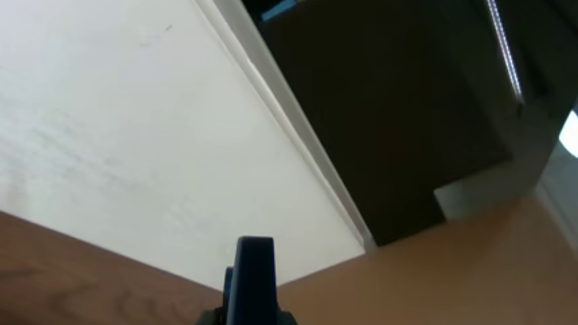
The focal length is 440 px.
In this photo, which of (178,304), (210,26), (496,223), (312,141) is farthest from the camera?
(496,223)

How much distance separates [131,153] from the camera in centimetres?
50.1

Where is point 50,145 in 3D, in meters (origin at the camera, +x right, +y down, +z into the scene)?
(-0.257, -0.018, 0.450)

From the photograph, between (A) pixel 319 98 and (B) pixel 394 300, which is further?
(B) pixel 394 300

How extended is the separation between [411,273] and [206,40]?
2.715ft

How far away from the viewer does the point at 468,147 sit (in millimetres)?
859

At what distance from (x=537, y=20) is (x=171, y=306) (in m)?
0.755

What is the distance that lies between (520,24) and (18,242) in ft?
2.356

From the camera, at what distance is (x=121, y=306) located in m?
0.674

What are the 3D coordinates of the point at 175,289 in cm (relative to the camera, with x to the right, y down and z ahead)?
(-23.1, 25.8, 86.3)

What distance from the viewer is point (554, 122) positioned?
2.884 feet

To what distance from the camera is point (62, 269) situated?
583mm

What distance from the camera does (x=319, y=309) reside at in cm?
108.4

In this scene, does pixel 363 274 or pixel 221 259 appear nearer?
pixel 221 259

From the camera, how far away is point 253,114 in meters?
0.506

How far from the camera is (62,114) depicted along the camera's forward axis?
0.418 meters

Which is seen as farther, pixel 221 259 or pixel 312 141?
pixel 221 259

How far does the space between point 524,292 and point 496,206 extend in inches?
7.67

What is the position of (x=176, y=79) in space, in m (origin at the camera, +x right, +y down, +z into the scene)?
(-0.110, -0.081, 0.423)

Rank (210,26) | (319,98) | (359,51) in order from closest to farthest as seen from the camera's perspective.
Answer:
(210,26), (359,51), (319,98)

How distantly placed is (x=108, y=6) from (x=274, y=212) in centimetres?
48.4

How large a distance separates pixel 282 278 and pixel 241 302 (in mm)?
1060

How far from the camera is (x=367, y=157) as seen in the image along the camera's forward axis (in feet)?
2.566
